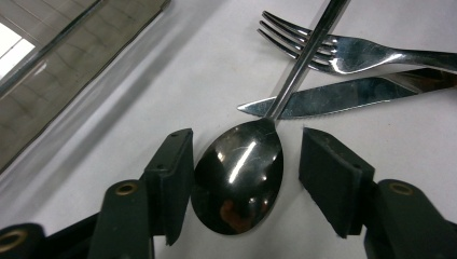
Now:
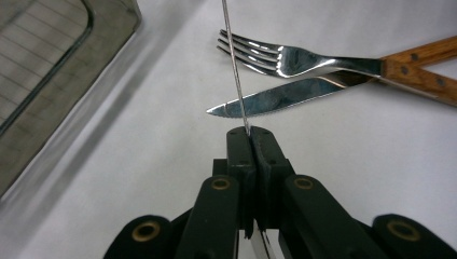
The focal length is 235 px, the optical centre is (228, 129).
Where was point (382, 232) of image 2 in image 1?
on the gripper
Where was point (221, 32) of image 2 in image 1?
[264, 14]
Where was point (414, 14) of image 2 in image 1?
out of view
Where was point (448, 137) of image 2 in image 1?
out of view
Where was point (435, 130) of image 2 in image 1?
out of view
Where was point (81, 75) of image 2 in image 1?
[94, 51]
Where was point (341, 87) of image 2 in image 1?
[413, 92]
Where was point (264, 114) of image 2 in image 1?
[311, 118]
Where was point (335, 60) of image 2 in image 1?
[411, 55]
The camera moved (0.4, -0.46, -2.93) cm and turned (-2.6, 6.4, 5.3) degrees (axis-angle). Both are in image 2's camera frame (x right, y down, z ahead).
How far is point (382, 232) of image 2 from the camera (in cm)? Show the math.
Same point in image 1: it moves with the camera, so can't triangulate
Depth by eye ≈ 5.4 cm
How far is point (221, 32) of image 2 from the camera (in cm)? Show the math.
Same point in image 1: (264, 14)
Lens distortion: small
Corrected for the turn = (264, 14) rotated by (2.6, -6.4, -5.3) degrees = (227, 0)
Shift in y = 0 − 32 = -32 px
Pixels from centre = 0 − 129 = -129 px
Depth = (focal length × move down − pixels from centre × move ahead) ÷ shift = (235 × (-0.46) − (-129) × (-2.93)) ÷ (-32) = (-108.1 − 377.97) ÷ (-32) = -486.07 ÷ (-32) = 15.2 cm
